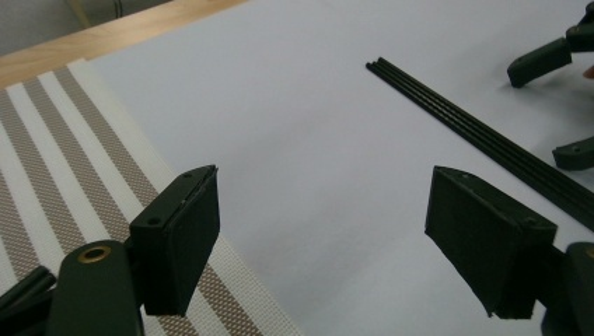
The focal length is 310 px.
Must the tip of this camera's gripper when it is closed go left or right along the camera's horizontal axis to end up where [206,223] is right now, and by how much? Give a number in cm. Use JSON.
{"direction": "left", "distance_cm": 3.5}

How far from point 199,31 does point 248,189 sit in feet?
0.60

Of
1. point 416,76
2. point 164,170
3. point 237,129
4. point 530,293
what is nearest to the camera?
point 530,293

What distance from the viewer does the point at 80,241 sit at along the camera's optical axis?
0.17 m

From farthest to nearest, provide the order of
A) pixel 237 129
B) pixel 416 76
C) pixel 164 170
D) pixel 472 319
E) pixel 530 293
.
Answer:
pixel 416 76, pixel 237 129, pixel 164 170, pixel 472 319, pixel 530 293

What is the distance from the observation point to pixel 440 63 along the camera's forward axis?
0.27 metres

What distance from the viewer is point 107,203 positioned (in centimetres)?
18.2

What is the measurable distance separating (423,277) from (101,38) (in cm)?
35.3

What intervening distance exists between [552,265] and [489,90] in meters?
0.23

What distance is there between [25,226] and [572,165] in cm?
33.6

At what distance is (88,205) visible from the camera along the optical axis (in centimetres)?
18.1

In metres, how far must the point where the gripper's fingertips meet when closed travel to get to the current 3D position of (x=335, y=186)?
0.08

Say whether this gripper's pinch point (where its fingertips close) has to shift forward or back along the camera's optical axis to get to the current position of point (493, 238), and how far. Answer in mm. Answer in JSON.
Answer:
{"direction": "back", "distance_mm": 44}

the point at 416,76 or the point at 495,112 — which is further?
the point at 416,76

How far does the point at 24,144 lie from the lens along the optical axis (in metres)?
0.21

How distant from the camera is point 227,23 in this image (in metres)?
0.29

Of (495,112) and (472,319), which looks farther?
(495,112)

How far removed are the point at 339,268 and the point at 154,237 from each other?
11.9 centimetres

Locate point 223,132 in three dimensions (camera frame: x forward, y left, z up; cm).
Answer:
(21.6, 5.2, 2.5)

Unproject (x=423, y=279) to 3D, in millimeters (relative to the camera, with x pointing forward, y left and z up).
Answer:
(162, -68, -60)

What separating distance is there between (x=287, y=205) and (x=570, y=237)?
0.553 feet

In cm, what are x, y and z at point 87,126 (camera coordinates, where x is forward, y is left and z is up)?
(21.6, 15.0, 3.0)

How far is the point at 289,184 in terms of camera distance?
7.61 inches

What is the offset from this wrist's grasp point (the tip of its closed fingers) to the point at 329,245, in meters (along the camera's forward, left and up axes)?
(0.058, -0.009, -0.036)

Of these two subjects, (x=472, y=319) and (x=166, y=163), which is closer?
(x=472, y=319)

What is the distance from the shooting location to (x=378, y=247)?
0.17 meters

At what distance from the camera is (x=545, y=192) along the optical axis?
7.52 inches
